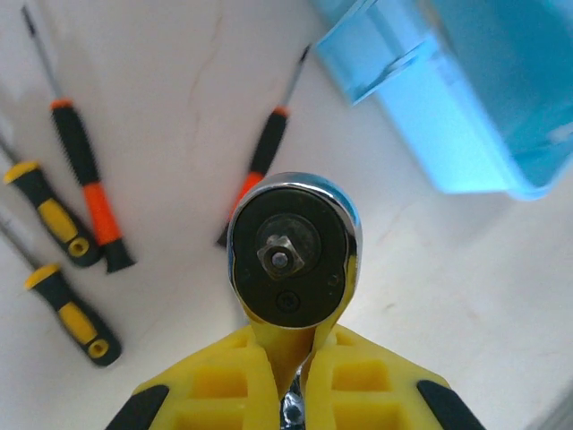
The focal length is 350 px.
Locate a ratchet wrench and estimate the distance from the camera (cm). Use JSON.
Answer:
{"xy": [295, 259], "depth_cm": 6.9}

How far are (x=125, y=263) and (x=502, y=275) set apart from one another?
0.29 meters

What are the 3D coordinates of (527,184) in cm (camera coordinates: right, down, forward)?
(14.1, -1.7, 20.4)

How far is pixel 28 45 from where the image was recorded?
7.28 inches

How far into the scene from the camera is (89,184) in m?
0.18

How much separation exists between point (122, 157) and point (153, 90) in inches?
1.72

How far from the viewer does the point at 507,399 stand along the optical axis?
0.29 meters

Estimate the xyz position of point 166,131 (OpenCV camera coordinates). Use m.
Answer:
(-0.071, -0.049, 0.207)

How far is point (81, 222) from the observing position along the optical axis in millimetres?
186

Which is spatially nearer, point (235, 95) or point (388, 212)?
point (235, 95)

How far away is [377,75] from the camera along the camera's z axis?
22.1 centimetres

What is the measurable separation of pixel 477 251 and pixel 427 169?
0.08m

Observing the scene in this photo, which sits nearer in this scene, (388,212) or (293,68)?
(293,68)

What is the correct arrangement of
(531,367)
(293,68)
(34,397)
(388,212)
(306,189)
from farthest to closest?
(531,367) → (388,212) → (293,68) → (34,397) → (306,189)

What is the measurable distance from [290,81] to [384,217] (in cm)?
11.5

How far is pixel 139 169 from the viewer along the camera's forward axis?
7.95 inches

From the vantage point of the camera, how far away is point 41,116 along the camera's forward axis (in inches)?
7.34

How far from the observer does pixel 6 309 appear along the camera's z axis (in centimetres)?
18.0
